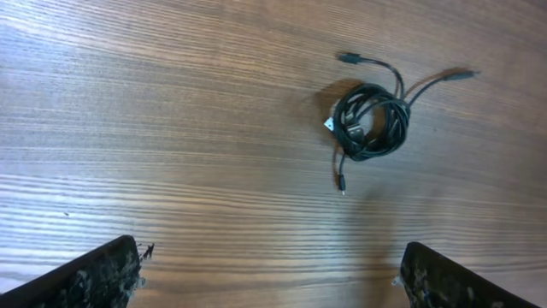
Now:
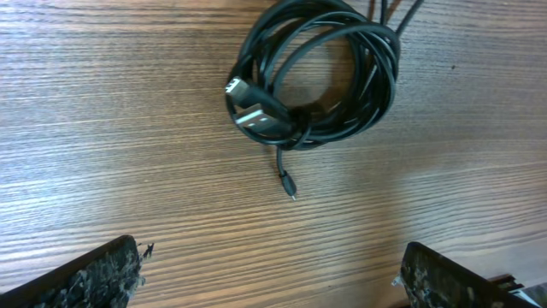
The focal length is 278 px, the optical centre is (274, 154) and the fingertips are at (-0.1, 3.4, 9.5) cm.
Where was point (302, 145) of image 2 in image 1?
[359, 155]
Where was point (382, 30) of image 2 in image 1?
[402, 102]
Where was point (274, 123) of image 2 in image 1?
[360, 134]
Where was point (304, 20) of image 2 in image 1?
[369, 95]
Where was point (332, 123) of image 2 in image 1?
[372, 147]
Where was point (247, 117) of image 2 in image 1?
[353, 128]
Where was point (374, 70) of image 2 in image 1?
[396, 122]
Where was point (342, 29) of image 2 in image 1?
[385, 101]
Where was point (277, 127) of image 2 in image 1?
[359, 137]
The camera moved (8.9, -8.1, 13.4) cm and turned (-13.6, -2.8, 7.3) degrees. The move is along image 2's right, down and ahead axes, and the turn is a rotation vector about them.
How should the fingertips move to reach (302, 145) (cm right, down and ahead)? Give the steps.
Same point in image 1: (359, 155)
Lens distortion: small
With the camera's turn undone = (359, 155) rotated by (13.6, 2.8, -7.3) degrees = (372, 75)
Disparity in x = 372 - 302 = 70 px
Pixels from centre = 372 - 274 = 98 px
Depth = (focal length × move right - pixels from centre × move ahead) / disparity = (278 × 8.9 - 98 × 13.4) / 70 = (2474.2 - 1313.2) / 70 = 1161 / 70 = 16.6 cm
Right of the camera = (x - centre x) × depth / focal length = (302 - 274) × 16.6 / 278 = 1.7 cm
Down from the camera = (y - centre y) × depth / focal length = (145 - 154) × 16.6 / 278 = -0.5 cm
Offset = (right, down, depth) - fingertips = (1.7, -0.5, 16.6) - (-0.1, 3.4, 9.5) = (1.8, -3.9, 7.1) cm
Would the fingertips close on that exact spot? no
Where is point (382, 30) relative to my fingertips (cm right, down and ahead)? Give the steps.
Same point in image 1: (402, 102)
Lens distortion: small, but the point shifts too little to triangulate reliably
Estimated depth ≈ 13.1 cm
Right of the camera = (x - centre x) × depth / focal length = (382 - 274) × 13.1 / 278 = 5.1 cm
Down from the camera = (y - centre y) × depth / focal length = (30 - 154) × 13.1 / 278 = -5.8 cm
Offset = (right, down, depth) - fingertips = (5.1, -5.8, 13.1) - (-0.1, 3.4, 9.5) = (5.2, -9.2, 3.6) cm
Would the fingertips close on that exact spot? no
